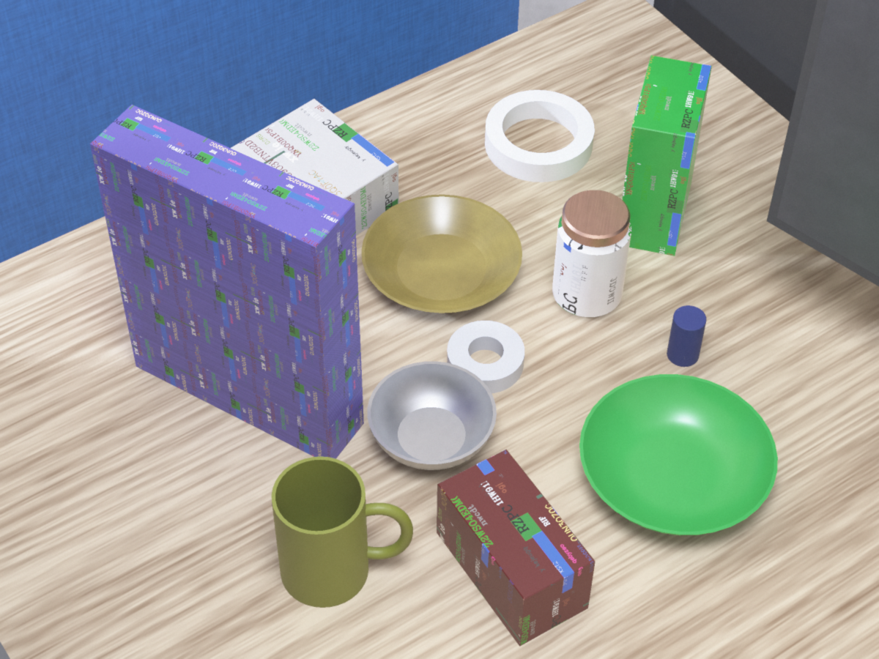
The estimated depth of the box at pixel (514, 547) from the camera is 1.30 m.
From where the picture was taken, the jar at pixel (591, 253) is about 1.47 m away.
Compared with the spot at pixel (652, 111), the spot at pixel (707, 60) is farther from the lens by 0.28 m.
